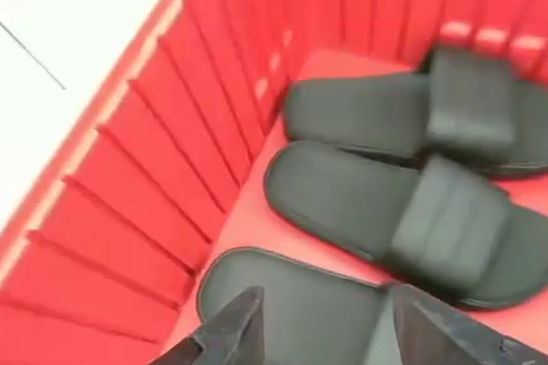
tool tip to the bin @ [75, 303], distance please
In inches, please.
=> 7.7
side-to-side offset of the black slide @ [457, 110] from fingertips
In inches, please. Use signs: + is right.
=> 4.8
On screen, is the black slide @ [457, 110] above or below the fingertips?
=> above
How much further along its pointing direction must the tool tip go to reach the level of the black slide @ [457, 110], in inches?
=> 9.4
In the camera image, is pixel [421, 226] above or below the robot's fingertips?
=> above
